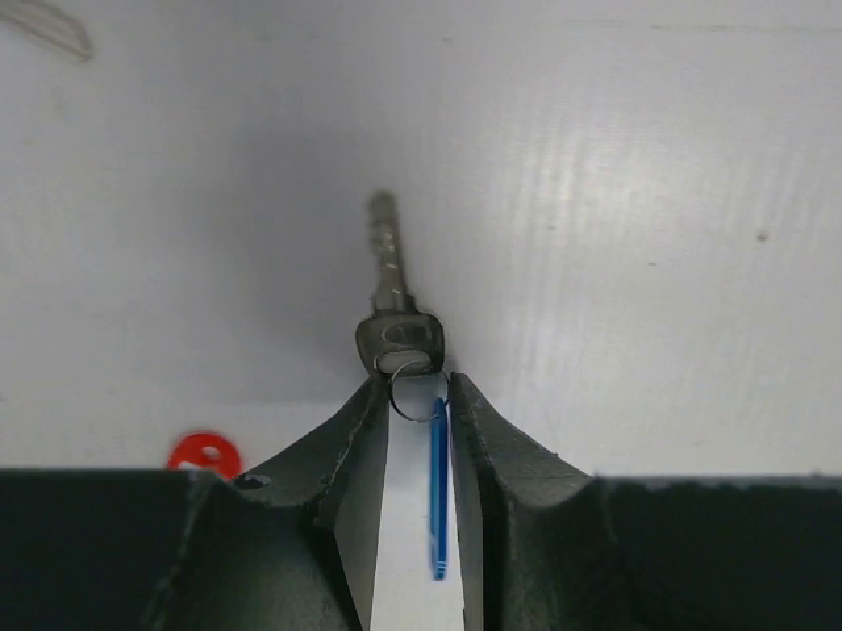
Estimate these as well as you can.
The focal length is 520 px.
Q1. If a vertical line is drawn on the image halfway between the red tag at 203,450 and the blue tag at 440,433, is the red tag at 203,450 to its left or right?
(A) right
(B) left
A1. (B) left

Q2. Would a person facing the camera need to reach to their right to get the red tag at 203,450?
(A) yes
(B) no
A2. (A) yes

